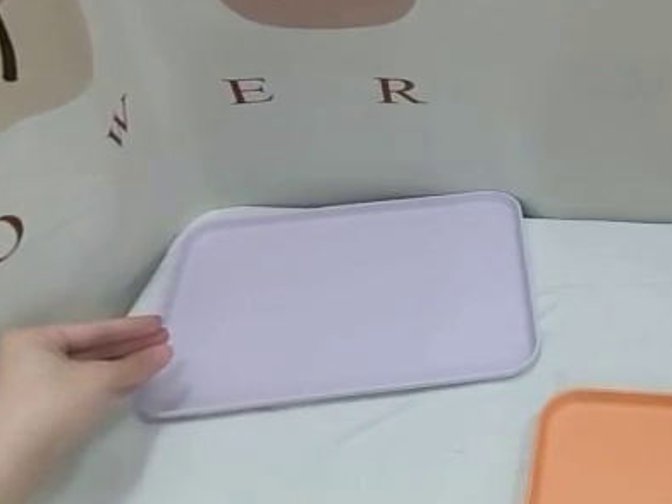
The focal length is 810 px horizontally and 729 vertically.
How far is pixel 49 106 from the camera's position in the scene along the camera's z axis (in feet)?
1.984

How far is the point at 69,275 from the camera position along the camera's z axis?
65.2cm

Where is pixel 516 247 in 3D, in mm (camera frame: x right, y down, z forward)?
(153, -3, 694)

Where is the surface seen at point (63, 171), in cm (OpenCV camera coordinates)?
(-18.0, -6.4, 62.9)

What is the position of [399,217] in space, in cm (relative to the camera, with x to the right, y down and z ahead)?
(5.7, -3.4, 75.0)

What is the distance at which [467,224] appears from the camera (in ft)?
2.371

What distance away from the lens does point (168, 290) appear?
736 millimetres

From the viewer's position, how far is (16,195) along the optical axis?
23.80 inches

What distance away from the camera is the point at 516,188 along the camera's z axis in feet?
2.333

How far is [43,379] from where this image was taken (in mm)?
557

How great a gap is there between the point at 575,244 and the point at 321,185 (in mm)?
242

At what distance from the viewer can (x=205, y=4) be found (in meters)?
0.628

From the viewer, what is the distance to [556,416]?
55.9cm
